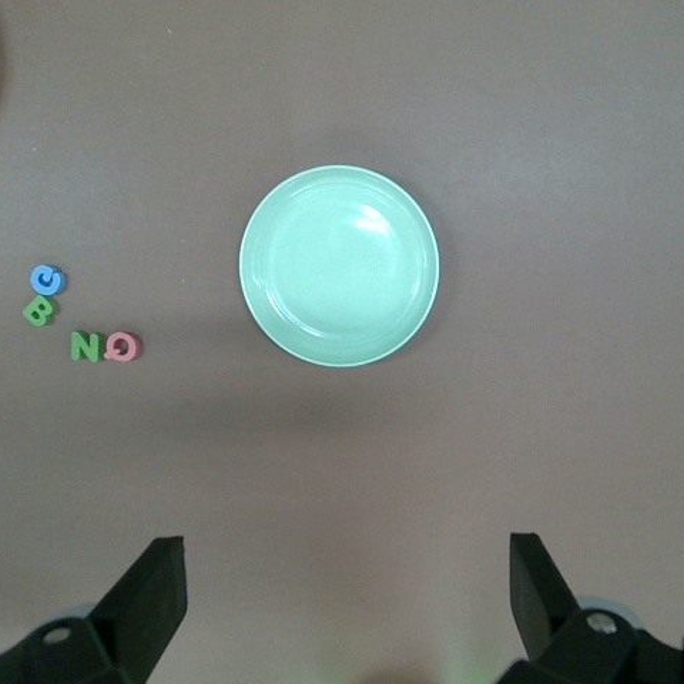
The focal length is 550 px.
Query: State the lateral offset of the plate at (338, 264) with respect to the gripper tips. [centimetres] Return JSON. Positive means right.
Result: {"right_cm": -3.2}
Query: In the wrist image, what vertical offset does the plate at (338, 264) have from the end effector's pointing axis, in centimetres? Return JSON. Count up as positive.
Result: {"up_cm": 9.4}
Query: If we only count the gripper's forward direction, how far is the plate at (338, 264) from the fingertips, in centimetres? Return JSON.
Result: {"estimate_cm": 41.7}
